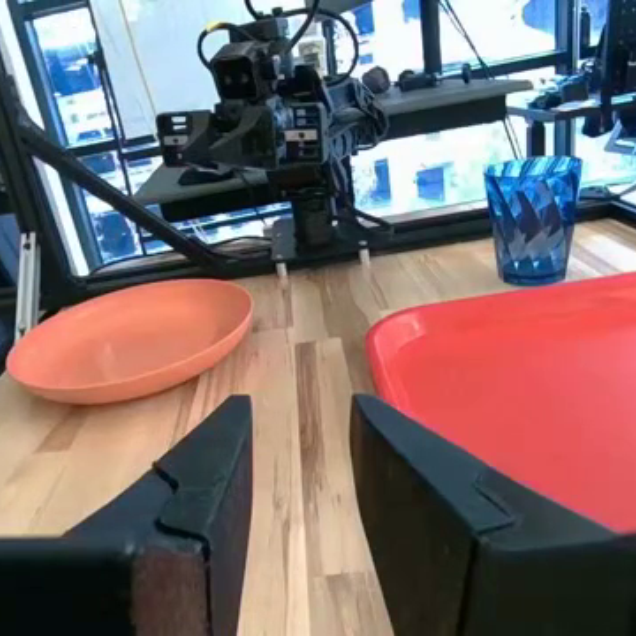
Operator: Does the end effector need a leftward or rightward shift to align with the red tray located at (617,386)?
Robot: right
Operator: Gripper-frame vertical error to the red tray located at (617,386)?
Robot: 12 centimeters down
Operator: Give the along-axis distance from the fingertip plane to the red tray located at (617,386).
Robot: about 25 centimeters
